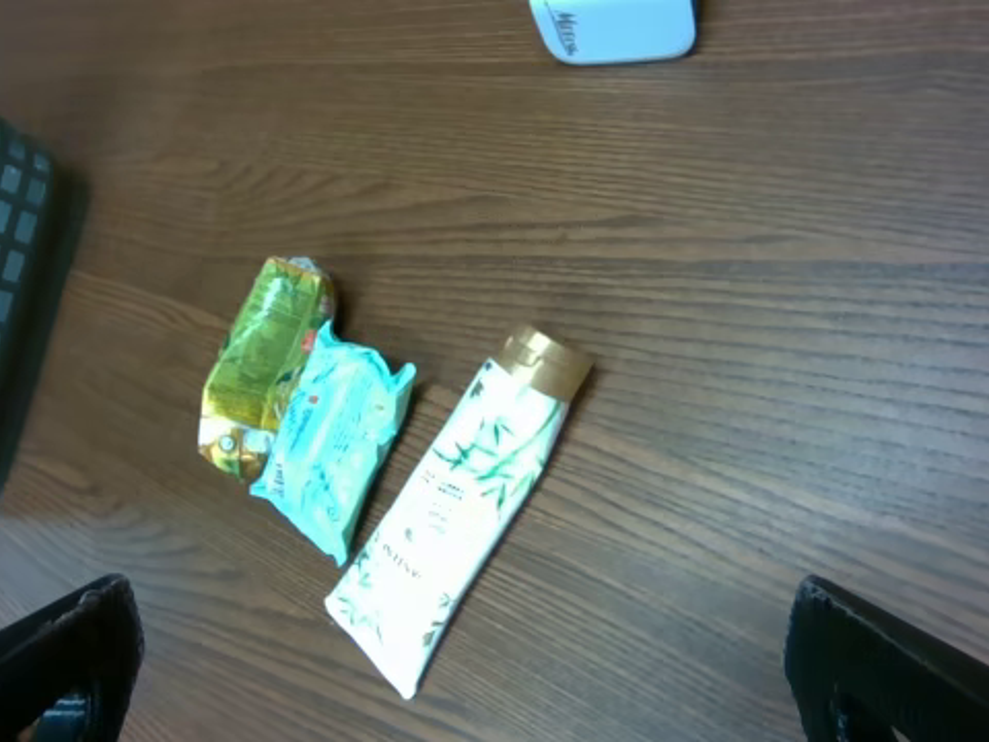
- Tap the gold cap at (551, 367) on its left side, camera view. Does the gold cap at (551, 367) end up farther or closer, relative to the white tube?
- farther
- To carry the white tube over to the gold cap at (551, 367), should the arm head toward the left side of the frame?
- no
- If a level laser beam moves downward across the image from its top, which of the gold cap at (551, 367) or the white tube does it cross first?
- the gold cap
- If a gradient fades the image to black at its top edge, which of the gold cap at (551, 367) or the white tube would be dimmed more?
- the gold cap
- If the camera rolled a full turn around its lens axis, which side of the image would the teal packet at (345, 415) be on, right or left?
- left
